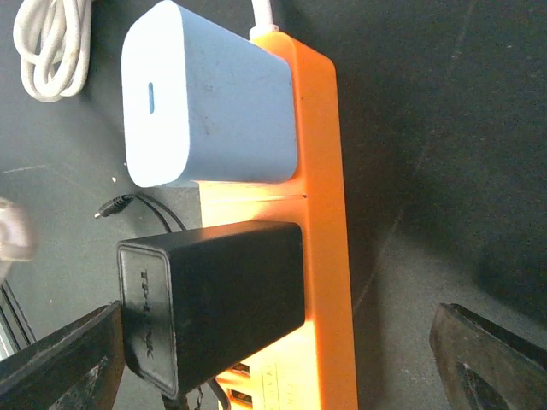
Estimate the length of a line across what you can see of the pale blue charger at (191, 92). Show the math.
Actual size ≈ 4.9 cm
Opposite edges: (123, 95), (292, 88)
Size in the image = √((292 - 123)² + (95 - 88)²) = 169 px
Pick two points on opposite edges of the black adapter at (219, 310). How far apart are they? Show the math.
Actual size ≈ 5.3 cm
Opposite edges: (121, 321), (303, 302)
Size in the image = √((303 - 121)² + (321 - 302)²) = 183 px
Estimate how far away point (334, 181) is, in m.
0.120
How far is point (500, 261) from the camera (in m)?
0.104
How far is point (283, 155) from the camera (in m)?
0.100
